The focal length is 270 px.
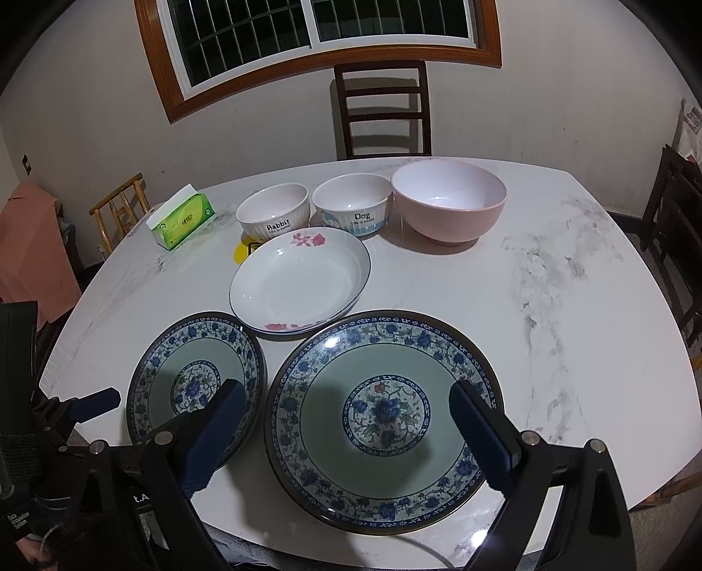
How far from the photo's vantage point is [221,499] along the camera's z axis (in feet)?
0.585

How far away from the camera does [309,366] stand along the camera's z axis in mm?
242

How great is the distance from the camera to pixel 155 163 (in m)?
1.062

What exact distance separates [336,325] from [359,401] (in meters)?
0.075

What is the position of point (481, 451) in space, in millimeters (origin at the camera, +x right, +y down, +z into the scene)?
(47, 52, 76)

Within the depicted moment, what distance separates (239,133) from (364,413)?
128.4 centimetres

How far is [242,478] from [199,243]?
42.9 centimetres

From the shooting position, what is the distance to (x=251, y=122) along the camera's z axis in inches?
37.68

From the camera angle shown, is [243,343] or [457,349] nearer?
[457,349]

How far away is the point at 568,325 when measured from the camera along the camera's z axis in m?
0.229

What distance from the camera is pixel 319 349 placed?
249mm

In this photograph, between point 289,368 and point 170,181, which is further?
point 170,181

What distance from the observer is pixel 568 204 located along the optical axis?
0.375 m

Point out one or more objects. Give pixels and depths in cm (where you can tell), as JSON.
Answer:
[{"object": "green tissue pack", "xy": [182, 219], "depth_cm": 46.1}, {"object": "wooden chair", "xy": [120, 206]}, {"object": "larger pink bowl", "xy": [449, 202], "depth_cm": 36.9}]

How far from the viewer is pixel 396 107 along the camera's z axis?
899 mm

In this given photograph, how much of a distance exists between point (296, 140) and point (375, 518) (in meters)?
1.279

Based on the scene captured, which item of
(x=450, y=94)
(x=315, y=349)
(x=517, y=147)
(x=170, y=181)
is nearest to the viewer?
(x=315, y=349)

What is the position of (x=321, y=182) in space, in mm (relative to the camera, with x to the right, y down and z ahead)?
(-52, -255, 525)
